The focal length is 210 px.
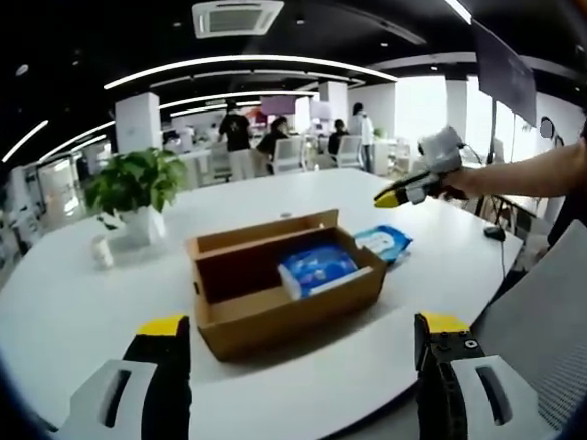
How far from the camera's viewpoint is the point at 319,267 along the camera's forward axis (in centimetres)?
36.2

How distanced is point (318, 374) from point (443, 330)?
23.2 cm

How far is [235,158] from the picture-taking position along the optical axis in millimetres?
2895

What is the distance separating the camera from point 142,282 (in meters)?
0.403

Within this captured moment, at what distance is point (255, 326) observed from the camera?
244mm

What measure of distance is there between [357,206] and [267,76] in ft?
20.628

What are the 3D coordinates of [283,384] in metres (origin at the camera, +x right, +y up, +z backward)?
(-0.016, -0.217, -0.220)

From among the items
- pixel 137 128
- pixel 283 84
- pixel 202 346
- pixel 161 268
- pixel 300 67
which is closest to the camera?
pixel 202 346

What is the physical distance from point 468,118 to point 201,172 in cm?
558.7

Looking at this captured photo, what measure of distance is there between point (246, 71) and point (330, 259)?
5.809 meters

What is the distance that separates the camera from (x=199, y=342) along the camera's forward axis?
0.280 meters

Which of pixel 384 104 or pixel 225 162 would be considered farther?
pixel 384 104

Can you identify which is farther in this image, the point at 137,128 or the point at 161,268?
the point at 137,128

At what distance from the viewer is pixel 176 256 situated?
507mm

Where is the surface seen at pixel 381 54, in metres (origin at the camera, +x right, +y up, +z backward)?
(2.111, 4.128, -3.760)

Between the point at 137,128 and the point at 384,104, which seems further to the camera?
the point at 384,104

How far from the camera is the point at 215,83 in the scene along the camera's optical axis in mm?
5152

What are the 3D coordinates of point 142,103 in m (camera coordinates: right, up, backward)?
(-3.950, 2.988, -3.843)

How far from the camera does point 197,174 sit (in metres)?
3.205

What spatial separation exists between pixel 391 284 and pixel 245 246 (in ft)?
0.955

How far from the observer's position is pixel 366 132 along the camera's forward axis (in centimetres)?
351.4

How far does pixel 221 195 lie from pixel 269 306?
0.732m

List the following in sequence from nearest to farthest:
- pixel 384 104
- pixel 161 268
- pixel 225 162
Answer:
pixel 161 268 → pixel 225 162 → pixel 384 104
